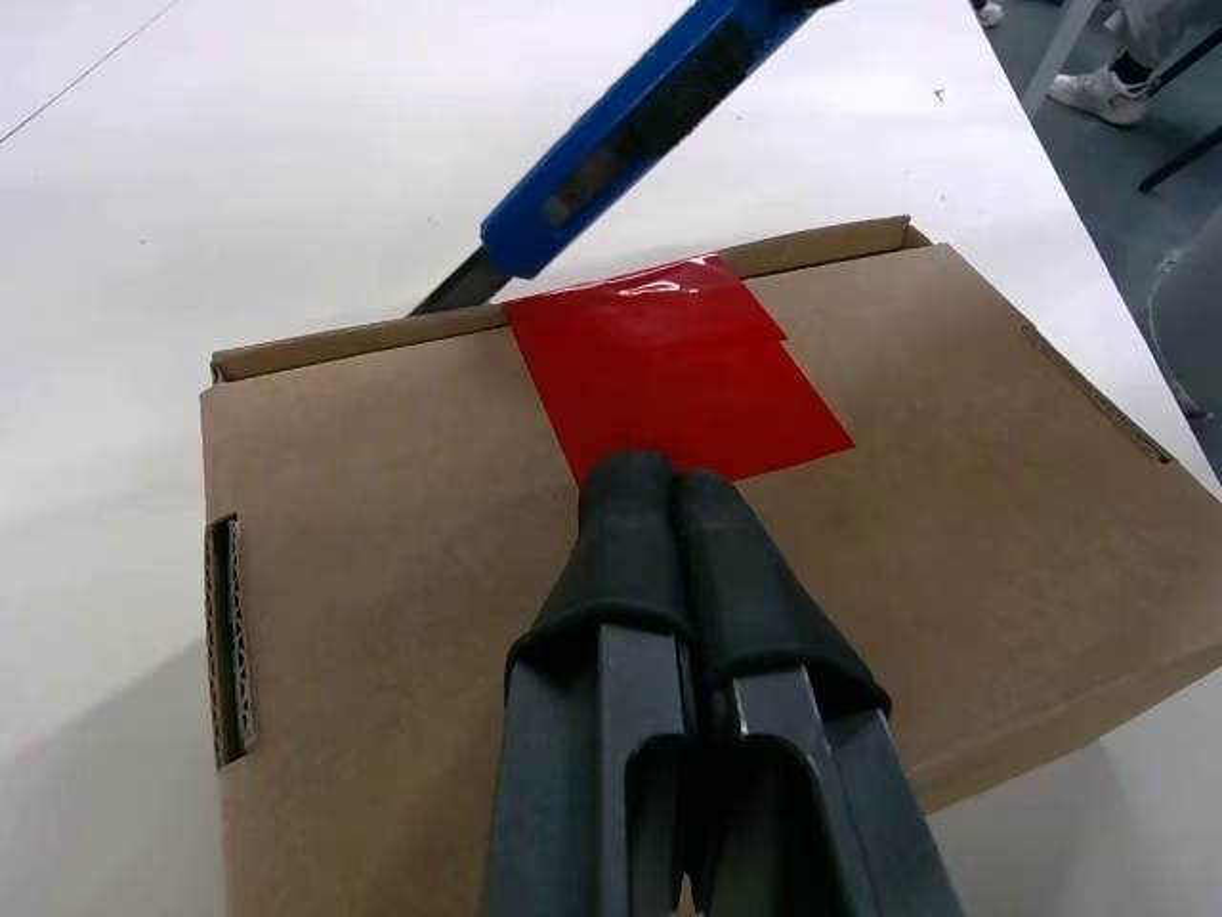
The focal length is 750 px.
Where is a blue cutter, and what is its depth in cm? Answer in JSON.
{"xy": [718, 39], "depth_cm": 11.6}
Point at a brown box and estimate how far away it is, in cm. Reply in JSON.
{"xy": [1007, 549], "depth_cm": 11.4}
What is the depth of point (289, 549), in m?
0.11
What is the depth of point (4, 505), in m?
0.17
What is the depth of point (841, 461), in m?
0.13
